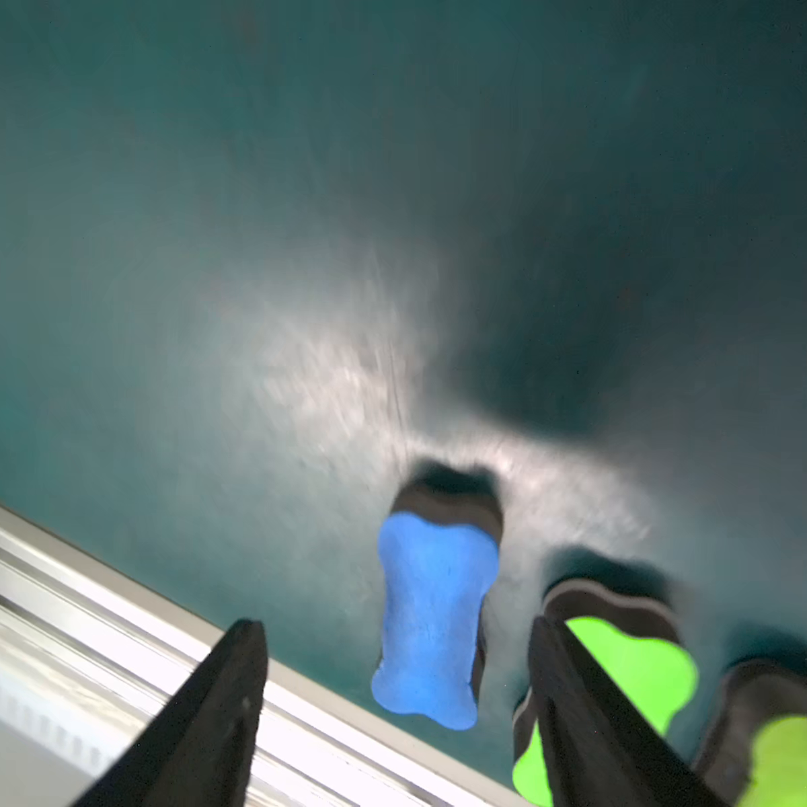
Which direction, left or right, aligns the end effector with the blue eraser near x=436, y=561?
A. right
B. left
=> A
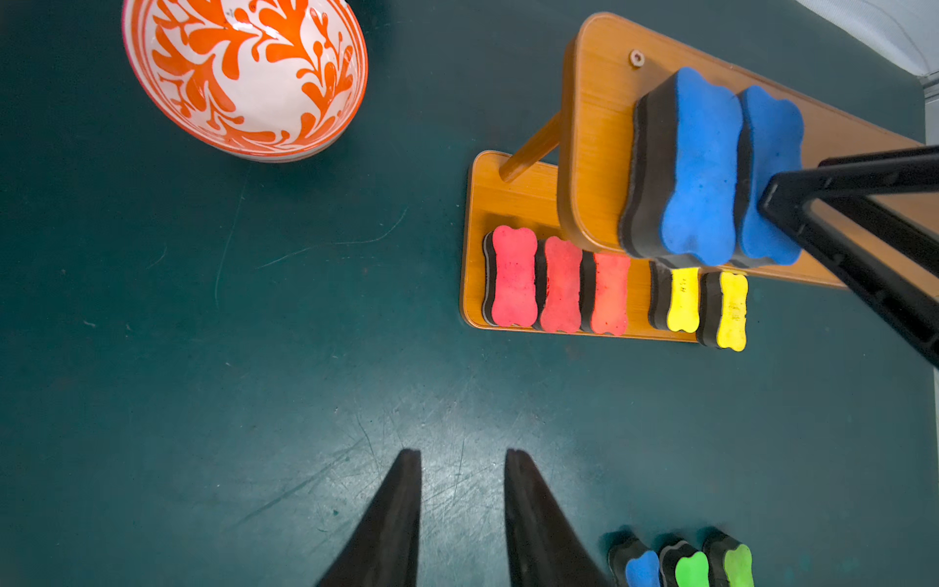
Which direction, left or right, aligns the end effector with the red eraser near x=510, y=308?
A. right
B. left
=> A
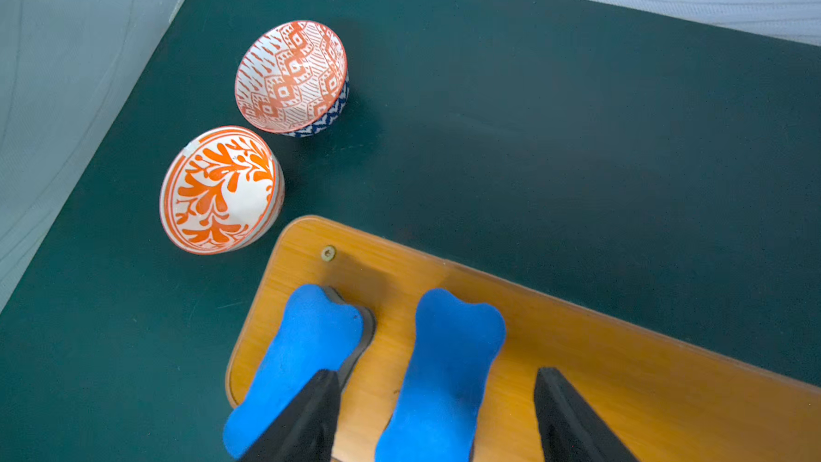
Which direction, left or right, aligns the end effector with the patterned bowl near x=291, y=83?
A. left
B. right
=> A
